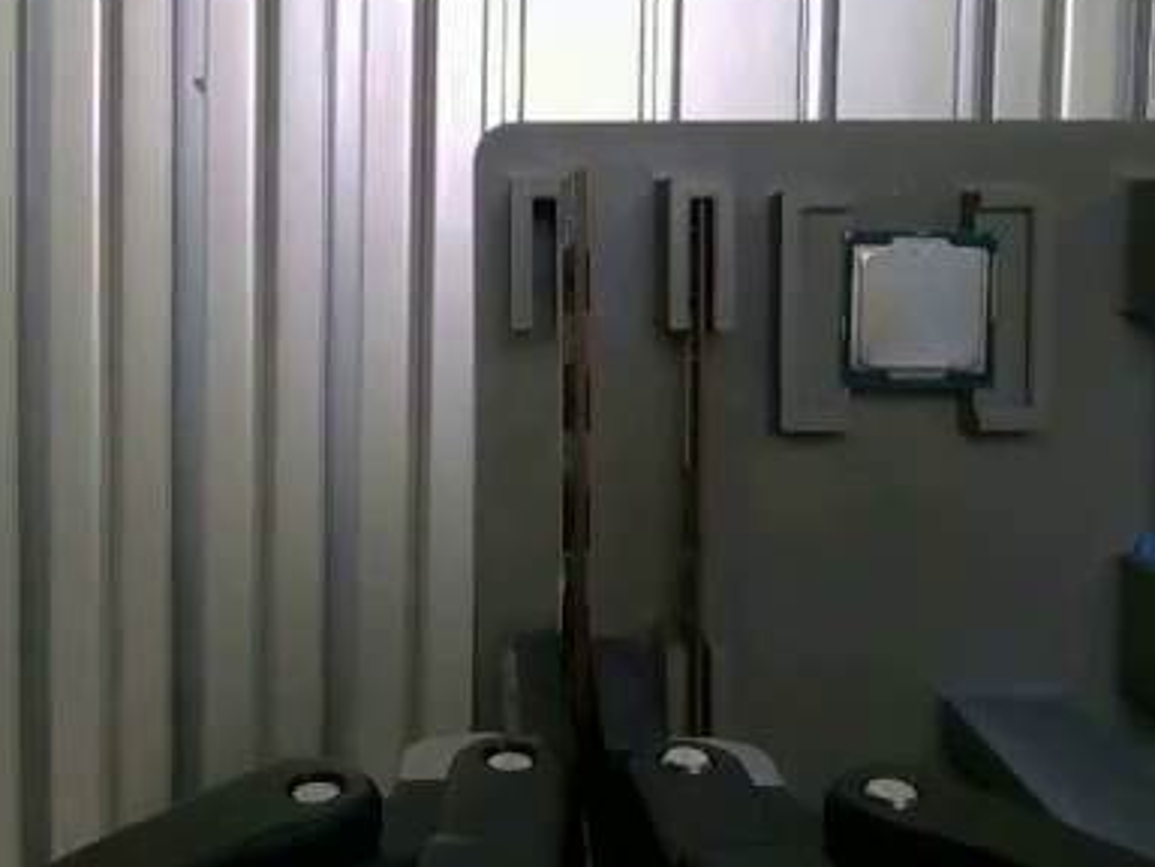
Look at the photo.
How wide is the square silver processor near (x=921, y=290) from the gripper's point of view (mm)? No need to be exact.
=> Probably around 34 mm.
how far is it the square silver processor near (x=921, y=290) to the grey plastic holder plate near (x=909, y=549)
(in mm) No need to be exact.
=> Around 66 mm, point to point.
